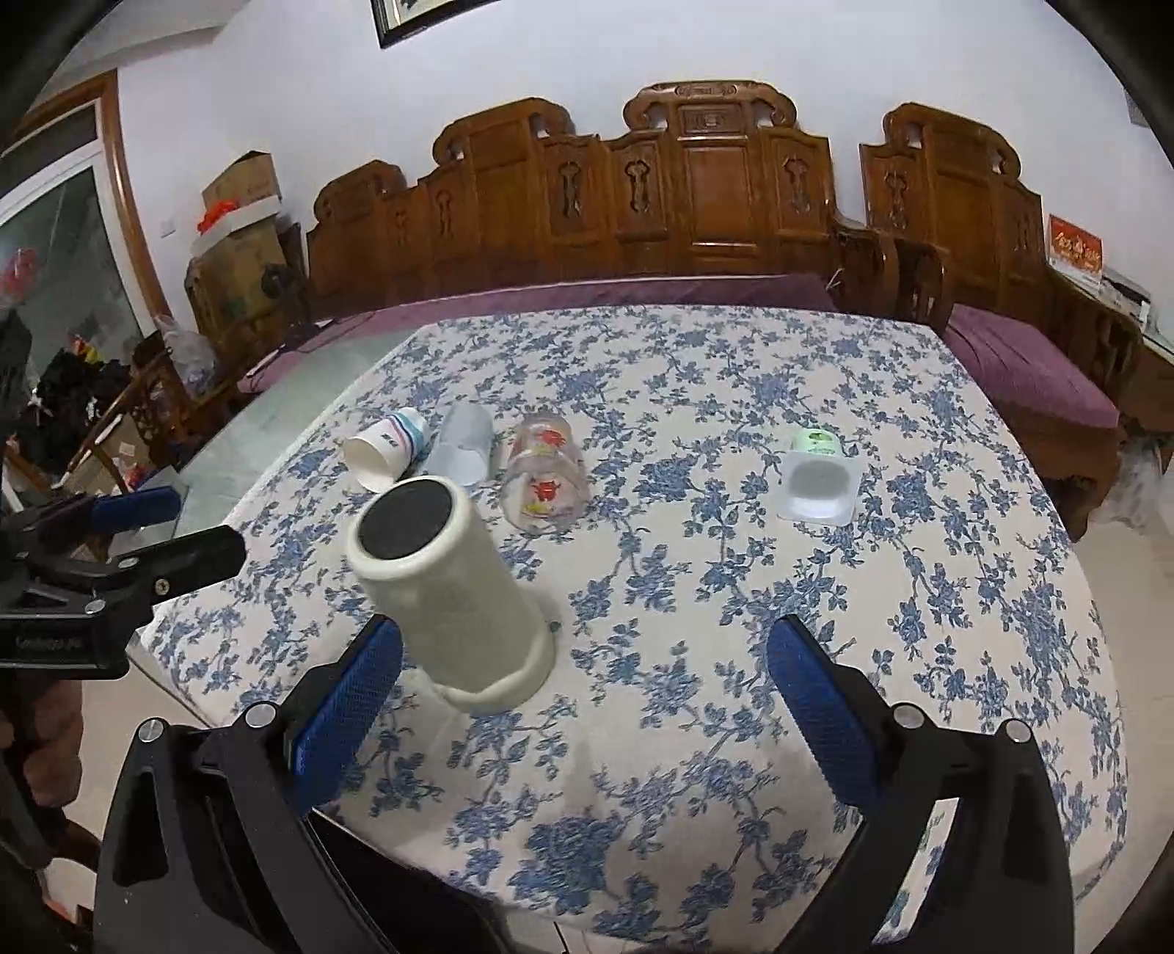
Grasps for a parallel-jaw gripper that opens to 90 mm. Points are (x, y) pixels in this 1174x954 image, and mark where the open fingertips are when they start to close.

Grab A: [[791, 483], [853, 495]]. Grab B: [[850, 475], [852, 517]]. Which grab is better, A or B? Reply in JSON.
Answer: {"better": "B", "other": "too_narrow"}

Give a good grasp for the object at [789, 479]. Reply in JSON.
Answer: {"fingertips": [[772, 484], [862, 495]]}

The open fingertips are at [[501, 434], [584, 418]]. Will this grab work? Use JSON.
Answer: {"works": false, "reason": "slips"}

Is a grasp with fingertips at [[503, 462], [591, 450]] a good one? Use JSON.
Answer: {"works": true}

